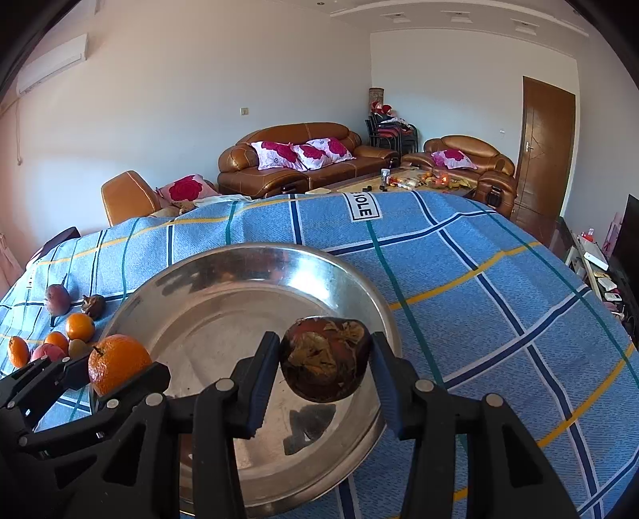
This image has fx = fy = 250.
**Question:** Which side of the brownish-yellow fruit at 118,357 would I tap, left or right as seen in the image, to move it closer to the dark wrinkled fruit at 322,352?
**Answer:** left

**Question:** Suppose two copies of the blue checked cloth at 491,314 slid sideways at the same speed in opposite directions. Which way, right or left, is the one that exits the photo first going?
**Answer:** right

**Question:** If the brownish-yellow fruit at 118,357 and the dark wrinkled fruit at 322,352 traded places in a tray, with the brownish-yellow fruit at 118,357 moving to where the dark wrinkled fruit at 322,352 is, which way in the image would the brownish-yellow fruit at 118,357 move, left or right?
**Answer:** right

